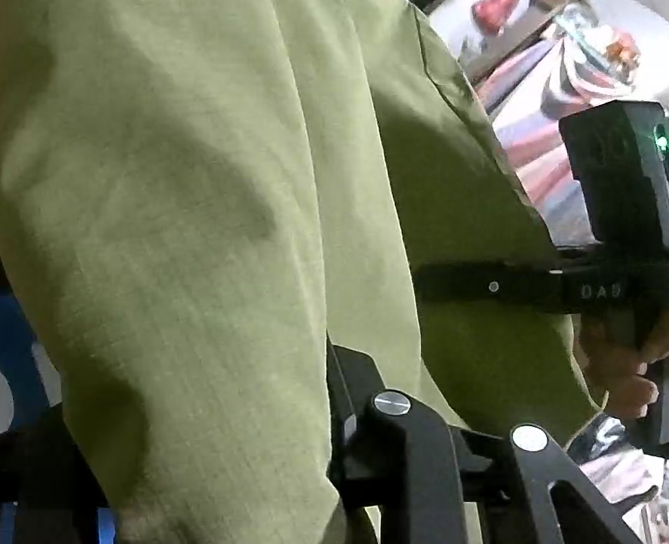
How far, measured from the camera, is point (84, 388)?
0.205ft

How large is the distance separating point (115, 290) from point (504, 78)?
2928 millimetres

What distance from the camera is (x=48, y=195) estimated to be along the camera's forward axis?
62 mm

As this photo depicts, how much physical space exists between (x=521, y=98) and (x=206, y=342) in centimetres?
276.7

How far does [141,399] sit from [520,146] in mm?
2550

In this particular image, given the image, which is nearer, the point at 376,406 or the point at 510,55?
the point at 376,406

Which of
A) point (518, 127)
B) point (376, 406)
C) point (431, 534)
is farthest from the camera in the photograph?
point (518, 127)

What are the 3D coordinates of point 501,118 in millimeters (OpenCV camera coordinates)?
(1000, -838, 2450)

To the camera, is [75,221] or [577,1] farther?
[577,1]

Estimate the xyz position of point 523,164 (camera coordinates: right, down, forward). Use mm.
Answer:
(1004, -516, 2221)

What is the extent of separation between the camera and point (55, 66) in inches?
2.46

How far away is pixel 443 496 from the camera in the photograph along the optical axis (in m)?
0.067

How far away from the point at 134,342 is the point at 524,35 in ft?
10.899

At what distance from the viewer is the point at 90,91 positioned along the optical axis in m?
0.064

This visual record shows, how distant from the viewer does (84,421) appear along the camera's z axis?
64mm

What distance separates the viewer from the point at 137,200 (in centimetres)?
6.5

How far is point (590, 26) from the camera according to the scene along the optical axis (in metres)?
2.263
